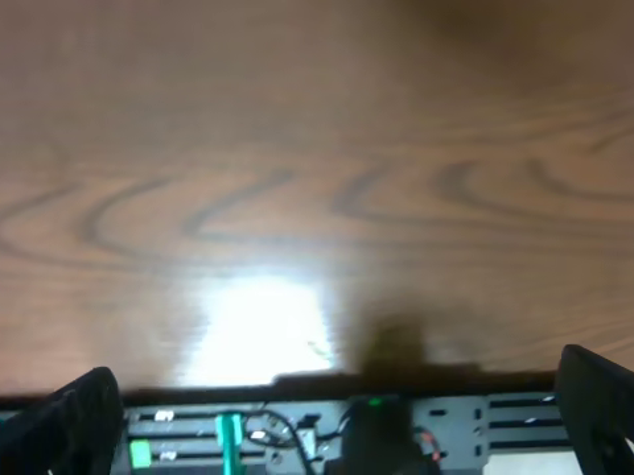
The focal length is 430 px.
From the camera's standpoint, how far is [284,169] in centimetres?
38.1

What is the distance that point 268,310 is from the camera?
1.313 feet

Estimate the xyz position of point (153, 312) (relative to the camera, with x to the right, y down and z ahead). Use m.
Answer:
(-0.153, 0.070, 0.405)

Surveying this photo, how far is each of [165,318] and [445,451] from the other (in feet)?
0.928

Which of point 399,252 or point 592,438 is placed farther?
point 399,252

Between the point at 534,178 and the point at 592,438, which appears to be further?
the point at 534,178

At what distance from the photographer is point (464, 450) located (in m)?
0.378

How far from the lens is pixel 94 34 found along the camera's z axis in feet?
1.225

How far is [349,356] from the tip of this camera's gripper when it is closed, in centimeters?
31.9

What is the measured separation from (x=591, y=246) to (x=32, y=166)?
51.1cm

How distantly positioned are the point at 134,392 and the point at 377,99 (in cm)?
35.8

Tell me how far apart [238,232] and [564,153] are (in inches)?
11.69

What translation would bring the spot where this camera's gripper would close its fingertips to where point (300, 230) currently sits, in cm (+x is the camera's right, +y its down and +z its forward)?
(-1.6, -4.1, 29.3)

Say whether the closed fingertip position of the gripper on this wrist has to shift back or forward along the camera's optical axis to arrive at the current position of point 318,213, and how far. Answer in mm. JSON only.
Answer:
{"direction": "forward", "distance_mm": 290}

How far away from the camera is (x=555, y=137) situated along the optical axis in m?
0.366

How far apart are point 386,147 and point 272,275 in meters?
0.154

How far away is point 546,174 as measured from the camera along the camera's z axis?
1.217 ft

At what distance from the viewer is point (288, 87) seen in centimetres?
37.2

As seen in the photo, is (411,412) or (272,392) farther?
(272,392)

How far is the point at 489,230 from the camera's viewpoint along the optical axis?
0.380 meters

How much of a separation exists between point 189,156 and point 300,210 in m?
0.110

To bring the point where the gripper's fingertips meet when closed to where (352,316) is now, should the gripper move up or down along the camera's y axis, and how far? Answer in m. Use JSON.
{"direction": "down", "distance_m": 0.038}

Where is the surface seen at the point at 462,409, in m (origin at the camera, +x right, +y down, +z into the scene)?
(0.128, 0.151, 0.373)

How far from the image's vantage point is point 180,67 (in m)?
0.374

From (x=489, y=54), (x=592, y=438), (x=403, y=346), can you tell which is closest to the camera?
(x=592, y=438)

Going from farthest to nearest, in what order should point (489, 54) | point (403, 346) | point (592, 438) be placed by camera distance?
point (403, 346) → point (489, 54) → point (592, 438)

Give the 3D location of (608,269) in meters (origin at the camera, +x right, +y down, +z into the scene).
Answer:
(0.264, 0.029, 0.380)
